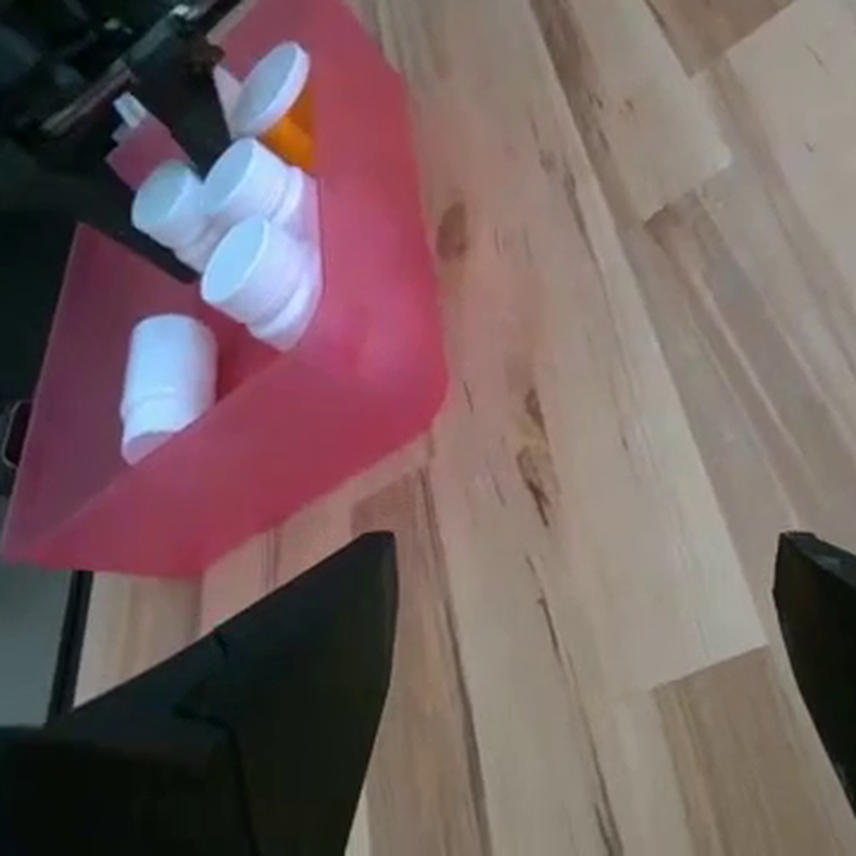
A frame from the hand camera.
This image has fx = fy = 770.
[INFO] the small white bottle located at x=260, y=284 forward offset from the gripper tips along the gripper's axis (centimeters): 16.7
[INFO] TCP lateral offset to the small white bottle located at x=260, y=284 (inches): left by 4.0
